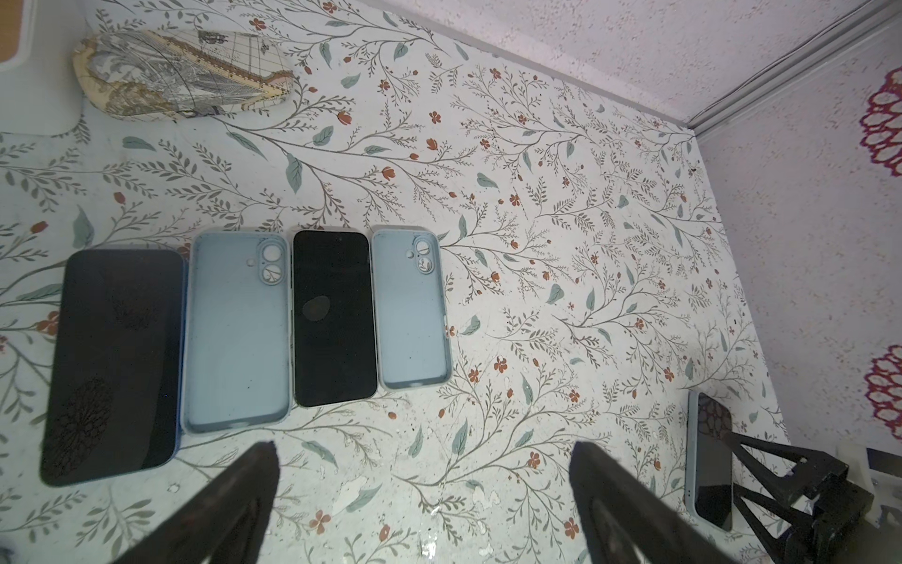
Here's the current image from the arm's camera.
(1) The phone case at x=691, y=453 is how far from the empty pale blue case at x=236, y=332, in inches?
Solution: 21.6 inches.
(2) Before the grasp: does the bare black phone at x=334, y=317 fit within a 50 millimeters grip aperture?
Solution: Nope.
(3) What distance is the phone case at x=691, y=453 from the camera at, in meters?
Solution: 0.409 meters.
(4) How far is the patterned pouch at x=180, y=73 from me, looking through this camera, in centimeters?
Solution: 26.2 centimeters.
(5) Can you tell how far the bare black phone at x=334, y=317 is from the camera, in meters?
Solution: 0.283 meters.
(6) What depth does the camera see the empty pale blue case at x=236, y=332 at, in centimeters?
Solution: 25.7 centimeters.
